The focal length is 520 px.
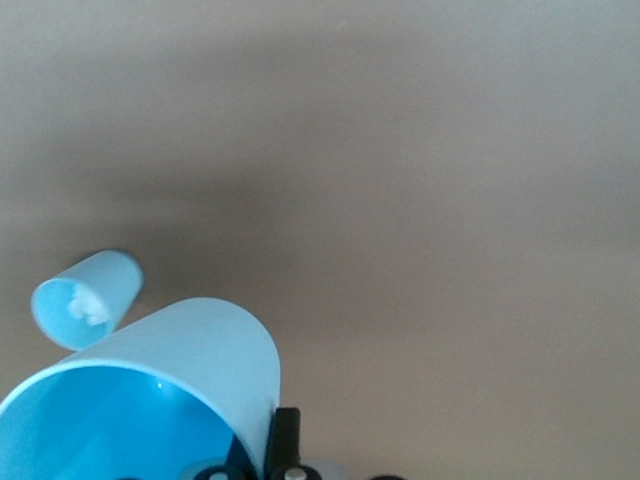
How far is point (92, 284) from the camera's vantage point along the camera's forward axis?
433mm

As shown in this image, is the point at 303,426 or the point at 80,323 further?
the point at 303,426

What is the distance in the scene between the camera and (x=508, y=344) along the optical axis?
489mm

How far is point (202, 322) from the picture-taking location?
16.8cm

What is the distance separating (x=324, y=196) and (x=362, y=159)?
0.048 meters

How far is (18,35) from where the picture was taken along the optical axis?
1.456 feet

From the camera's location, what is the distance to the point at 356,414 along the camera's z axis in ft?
1.813

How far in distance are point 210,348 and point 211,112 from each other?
1.089 ft

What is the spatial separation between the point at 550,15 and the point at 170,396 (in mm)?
362

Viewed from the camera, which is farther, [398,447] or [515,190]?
[398,447]

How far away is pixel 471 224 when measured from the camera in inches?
17.63

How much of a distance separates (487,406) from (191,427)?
1.288ft

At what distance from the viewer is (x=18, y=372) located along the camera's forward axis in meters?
0.607

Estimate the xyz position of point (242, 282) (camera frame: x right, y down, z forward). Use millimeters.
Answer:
(-77, 42, 509)

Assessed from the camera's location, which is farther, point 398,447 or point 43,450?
point 398,447

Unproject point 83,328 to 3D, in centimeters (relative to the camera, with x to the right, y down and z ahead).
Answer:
(-20.6, 7.7, 44.1)

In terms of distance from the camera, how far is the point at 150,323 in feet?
0.539
